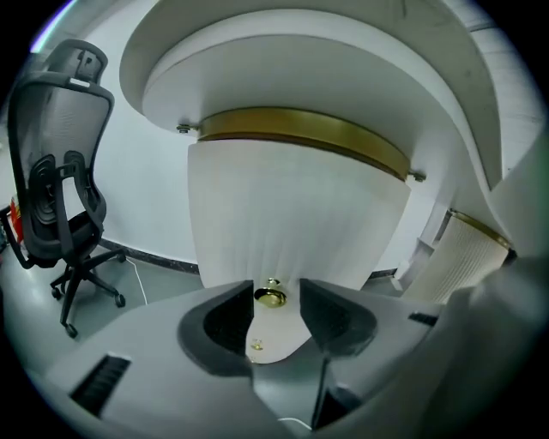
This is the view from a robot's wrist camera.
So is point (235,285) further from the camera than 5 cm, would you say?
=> yep
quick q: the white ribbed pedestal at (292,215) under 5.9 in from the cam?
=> yep
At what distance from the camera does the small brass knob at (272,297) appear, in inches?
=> 3.9 in
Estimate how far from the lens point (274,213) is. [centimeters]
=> 8.1 cm
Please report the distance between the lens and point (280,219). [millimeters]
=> 82 mm
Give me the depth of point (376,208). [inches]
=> 3.1 in
